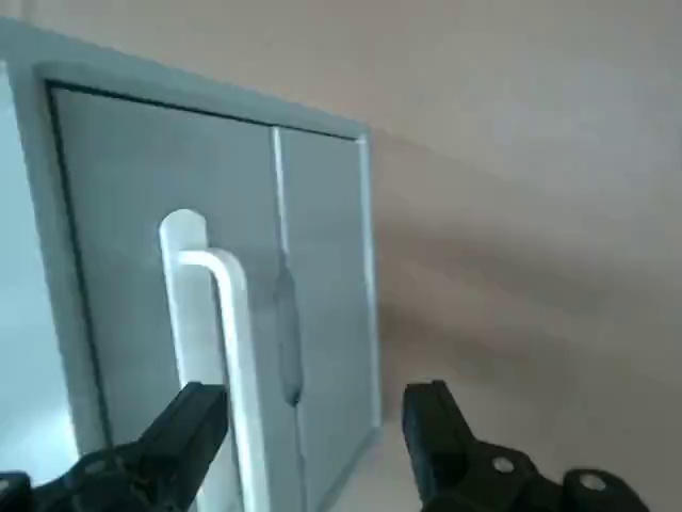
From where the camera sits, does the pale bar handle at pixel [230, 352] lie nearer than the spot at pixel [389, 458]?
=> Yep.
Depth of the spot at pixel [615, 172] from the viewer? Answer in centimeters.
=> 34.2 cm.
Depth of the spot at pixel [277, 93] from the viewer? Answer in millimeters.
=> 462 mm.
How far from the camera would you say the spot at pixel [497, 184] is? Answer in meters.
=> 0.382 m.
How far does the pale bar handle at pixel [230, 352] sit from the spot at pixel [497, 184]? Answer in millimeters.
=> 288 mm.
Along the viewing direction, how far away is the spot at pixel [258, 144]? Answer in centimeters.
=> 27.3 cm.
